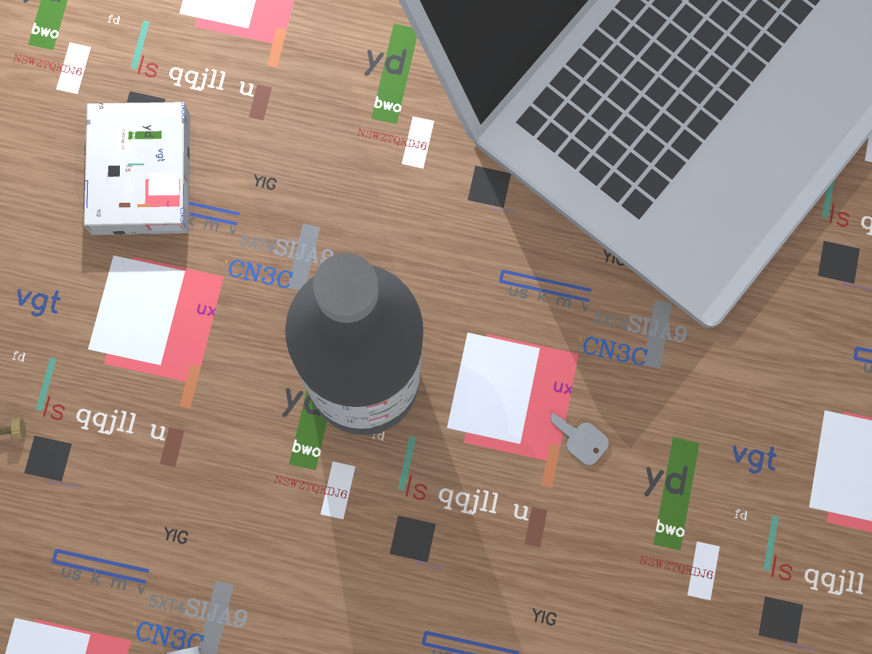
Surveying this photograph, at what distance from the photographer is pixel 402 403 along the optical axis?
81.9cm

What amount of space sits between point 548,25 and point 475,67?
7.4 centimetres

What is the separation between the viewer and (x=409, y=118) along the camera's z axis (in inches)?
37.12

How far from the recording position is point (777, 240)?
92.0 centimetres

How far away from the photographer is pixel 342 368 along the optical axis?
69.2cm

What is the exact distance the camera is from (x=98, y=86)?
94.2 centimetres

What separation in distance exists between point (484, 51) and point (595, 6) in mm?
117

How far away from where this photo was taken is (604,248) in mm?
926

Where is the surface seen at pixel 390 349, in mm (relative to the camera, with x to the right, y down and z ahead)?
(-24, 12, 694)

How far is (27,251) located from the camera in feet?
3.010

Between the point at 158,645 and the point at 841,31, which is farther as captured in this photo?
the point at 841,31

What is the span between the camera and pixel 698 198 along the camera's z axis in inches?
36.40

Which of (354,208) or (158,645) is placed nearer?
(158,645)

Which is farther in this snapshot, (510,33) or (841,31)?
(841,31)

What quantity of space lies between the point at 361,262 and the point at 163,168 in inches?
13.31

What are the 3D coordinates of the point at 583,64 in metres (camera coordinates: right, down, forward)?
(0.106, -0.188, 0.940)

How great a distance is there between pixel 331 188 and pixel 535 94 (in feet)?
0.523
